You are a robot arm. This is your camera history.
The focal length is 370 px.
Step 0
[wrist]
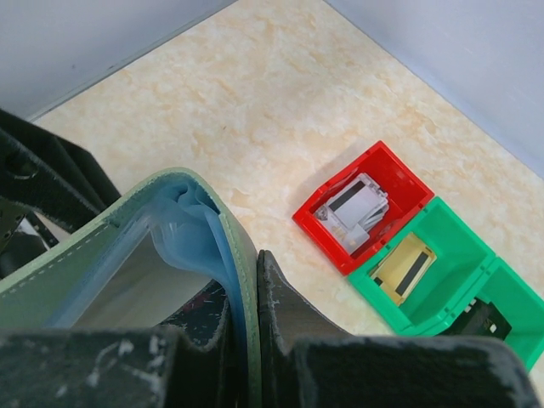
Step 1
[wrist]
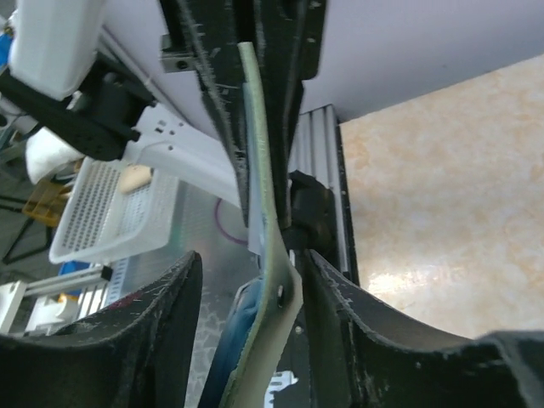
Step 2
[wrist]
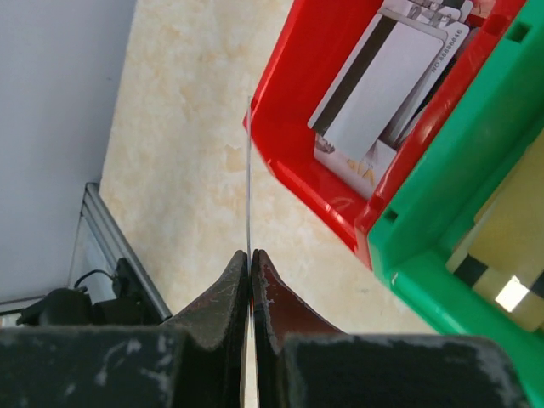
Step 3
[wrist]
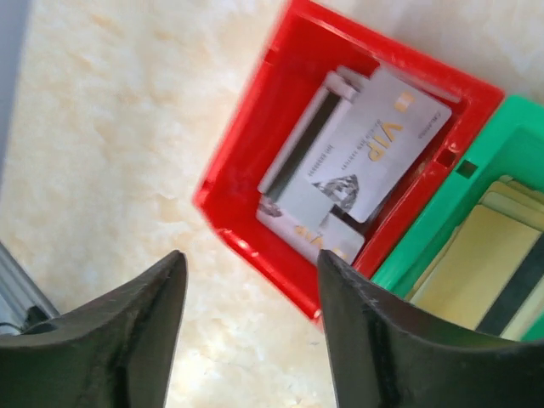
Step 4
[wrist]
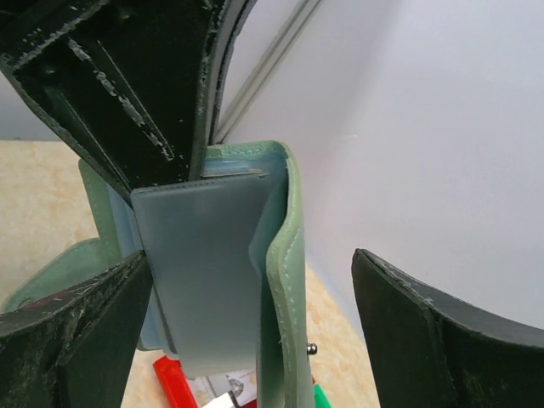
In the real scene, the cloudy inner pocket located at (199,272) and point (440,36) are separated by six hundred sixty-three millimetres, point to point.
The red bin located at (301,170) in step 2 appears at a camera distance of two hundred seventy-six millimetres.
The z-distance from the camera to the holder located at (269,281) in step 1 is ninety-seven millimetres.
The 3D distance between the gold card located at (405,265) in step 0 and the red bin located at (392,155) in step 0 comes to one hundred seventy-three millimetres.
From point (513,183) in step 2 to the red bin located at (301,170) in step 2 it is one hundred thirty-three millimetres.
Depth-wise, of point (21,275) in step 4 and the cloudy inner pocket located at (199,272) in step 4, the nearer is the cloudy inner pocket located at (199,272) in step 4.
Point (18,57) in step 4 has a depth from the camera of one hundred three millimetres.
